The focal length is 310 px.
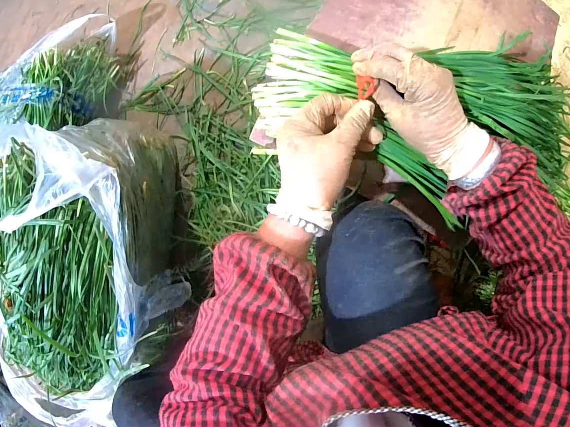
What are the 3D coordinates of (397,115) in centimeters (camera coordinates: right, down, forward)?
(10.0, -9.1, 25.5)

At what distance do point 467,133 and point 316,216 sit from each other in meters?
0.16

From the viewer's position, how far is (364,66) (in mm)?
258

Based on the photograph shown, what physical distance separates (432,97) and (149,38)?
0.80m

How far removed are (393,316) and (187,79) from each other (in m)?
0.72

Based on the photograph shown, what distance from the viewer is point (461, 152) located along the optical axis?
0.790 ft

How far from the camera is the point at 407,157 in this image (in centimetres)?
31.1

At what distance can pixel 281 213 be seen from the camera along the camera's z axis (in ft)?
0.88

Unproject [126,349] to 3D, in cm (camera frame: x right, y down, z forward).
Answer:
(-25.9, 21.1, 41.0)

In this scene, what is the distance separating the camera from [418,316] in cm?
28.1

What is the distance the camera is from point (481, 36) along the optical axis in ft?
1.00

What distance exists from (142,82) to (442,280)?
0.94 meters

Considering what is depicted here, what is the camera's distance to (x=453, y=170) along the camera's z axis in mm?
252

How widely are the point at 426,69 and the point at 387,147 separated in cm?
10.5

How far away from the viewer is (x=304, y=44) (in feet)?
0.98

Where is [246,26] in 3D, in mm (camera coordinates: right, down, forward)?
(-99, -466, 655)

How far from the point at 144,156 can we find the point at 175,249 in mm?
277

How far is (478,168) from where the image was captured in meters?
0.24
